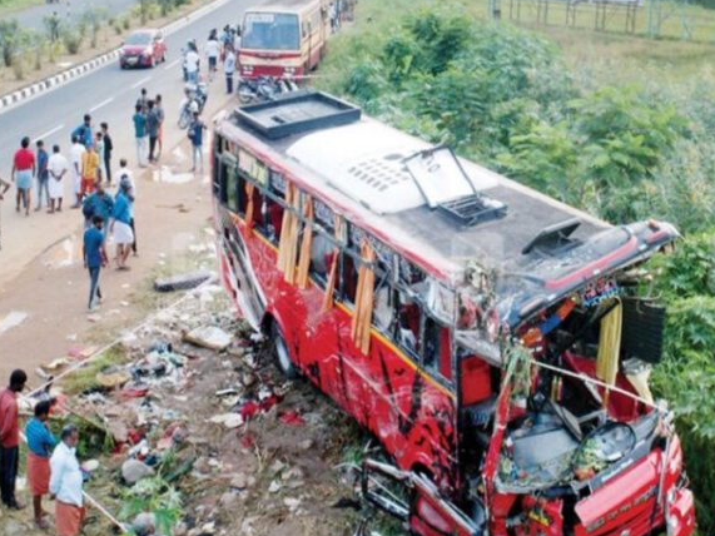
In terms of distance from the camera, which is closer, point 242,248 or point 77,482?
point 77,482

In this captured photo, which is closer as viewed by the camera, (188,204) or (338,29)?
(188,204)

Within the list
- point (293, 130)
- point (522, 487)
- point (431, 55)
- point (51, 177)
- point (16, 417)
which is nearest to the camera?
point (522, 487)

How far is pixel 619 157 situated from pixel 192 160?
10117mm

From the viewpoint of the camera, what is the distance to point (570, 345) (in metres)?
8.69

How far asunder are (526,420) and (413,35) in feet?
71.1

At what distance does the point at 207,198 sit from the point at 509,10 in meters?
26.1

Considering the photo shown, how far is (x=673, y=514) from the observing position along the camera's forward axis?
821 centimetres

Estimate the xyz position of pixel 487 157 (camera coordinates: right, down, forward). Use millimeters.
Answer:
(2142, -1821, 18194)

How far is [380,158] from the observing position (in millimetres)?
10785

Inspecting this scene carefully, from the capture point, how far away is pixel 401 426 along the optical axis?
9175 millimetres

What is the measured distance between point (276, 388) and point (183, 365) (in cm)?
130

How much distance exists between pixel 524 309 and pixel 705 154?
392 inches

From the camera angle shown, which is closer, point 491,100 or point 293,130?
point 293,130

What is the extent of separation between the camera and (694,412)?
9524 mm

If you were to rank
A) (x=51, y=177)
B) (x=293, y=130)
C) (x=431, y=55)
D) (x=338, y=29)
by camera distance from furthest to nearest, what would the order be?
1. (x=338, y=29)
2. (x=431, y=55)
3. (x=51, y=177)
4. (x=293, y=130)

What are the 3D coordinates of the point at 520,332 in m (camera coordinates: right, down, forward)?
(1.14, 0.45, 7.73)

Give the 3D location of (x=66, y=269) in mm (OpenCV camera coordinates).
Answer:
(-4225, 29, 16182)

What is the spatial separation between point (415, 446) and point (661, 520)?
1996 mm

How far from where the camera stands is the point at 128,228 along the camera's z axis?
1603 centimetres

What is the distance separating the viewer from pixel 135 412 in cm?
1154

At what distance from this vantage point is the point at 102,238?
46.6 ft

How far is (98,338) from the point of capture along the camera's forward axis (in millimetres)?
13583
